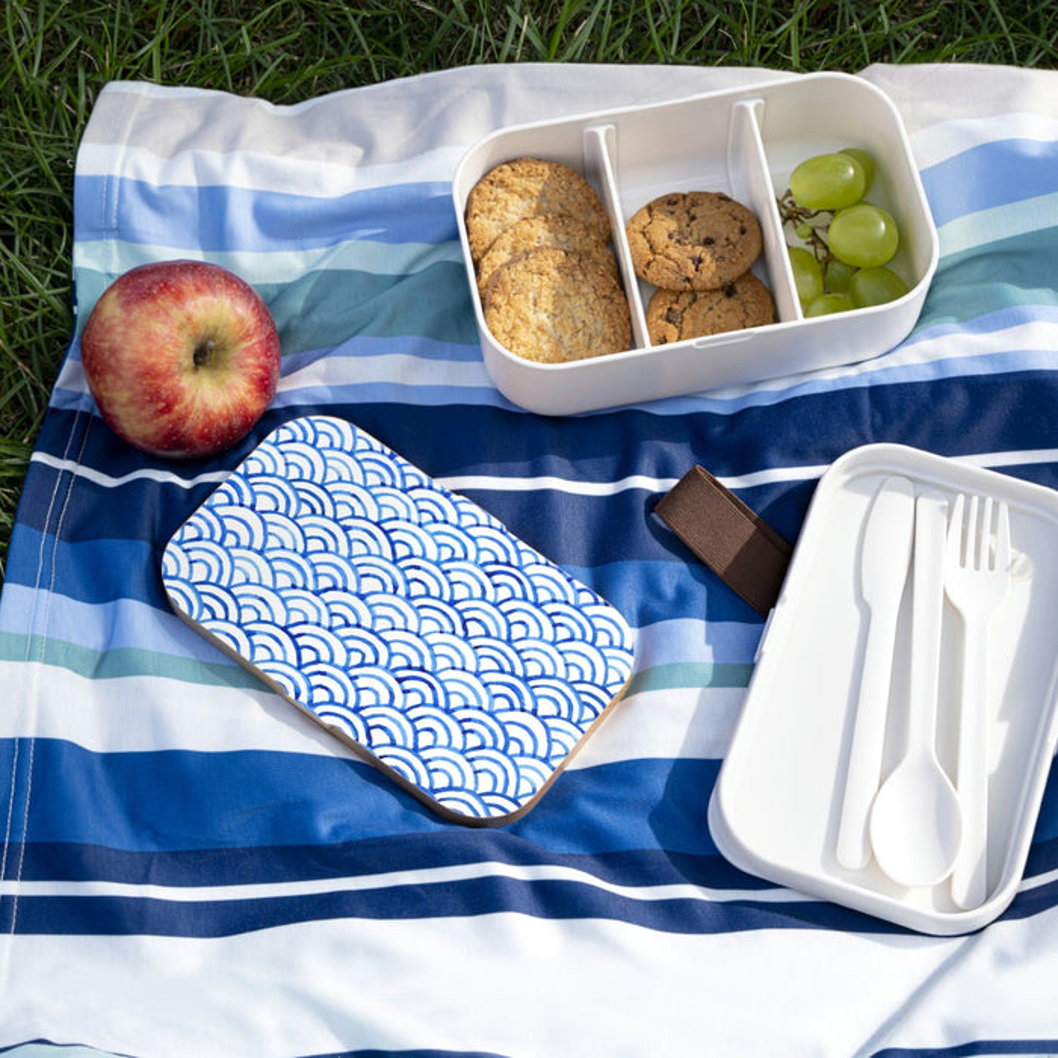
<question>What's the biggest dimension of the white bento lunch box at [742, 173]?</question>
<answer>About 17.9 cm.</answer>
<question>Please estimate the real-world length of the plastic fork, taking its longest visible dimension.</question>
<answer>It measures roughly 15.0 cm.</answer>
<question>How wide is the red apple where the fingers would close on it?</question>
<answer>Best guess: 7.6 cm.</answer>
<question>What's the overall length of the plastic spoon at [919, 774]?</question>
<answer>Somewhere around 14.0 cm.</answer>
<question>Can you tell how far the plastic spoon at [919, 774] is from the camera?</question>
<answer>About 67.9 cm from the camera.</answer>
